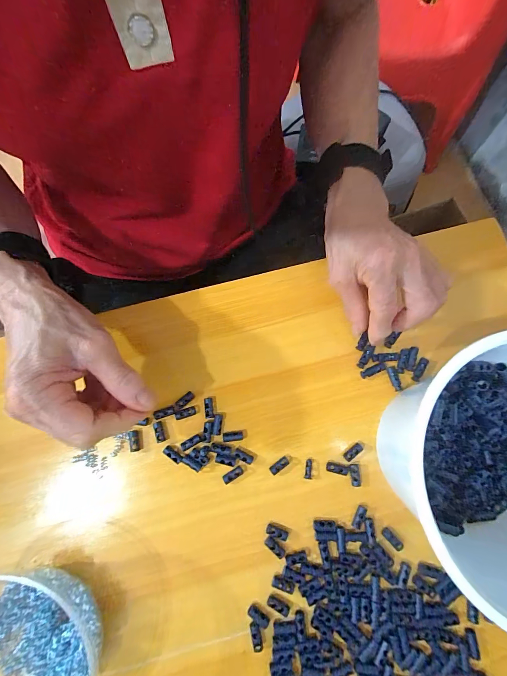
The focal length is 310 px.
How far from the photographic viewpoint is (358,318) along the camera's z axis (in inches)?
11.21

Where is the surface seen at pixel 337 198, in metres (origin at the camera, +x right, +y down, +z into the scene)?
(0.074, -0.123, 0.274)

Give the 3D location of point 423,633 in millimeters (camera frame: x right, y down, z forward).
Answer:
(136, 238, 249)

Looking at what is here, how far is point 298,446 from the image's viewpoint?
0.930ft

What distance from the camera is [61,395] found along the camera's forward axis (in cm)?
19.2

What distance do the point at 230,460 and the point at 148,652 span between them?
0.162 m

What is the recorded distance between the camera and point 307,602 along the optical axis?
9.95 inches

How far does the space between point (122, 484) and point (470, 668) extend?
31.7 cm

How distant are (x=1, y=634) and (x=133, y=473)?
0.488ft

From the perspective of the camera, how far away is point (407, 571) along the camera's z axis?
0.259 meters

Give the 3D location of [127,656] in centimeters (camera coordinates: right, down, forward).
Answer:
(-10.1, 25.7, 25.0)

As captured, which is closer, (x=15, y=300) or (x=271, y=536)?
(x=15, y=300)

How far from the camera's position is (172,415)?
28.3 centimetres

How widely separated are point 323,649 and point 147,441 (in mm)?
219

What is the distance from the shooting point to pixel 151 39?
17.3 centimetres

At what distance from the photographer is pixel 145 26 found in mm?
167

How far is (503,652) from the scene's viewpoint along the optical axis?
0.247 m

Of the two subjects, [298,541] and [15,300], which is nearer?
[15,300]

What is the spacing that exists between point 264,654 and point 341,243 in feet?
1.111

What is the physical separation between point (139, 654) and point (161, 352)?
0.807 feet

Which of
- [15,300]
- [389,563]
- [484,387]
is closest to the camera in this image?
[15,300]

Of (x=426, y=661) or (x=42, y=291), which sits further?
(x=426, y=661)

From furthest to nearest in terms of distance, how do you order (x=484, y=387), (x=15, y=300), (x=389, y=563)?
(x=389, y=563)
(x=484, y=387)
(x=15, y=300)
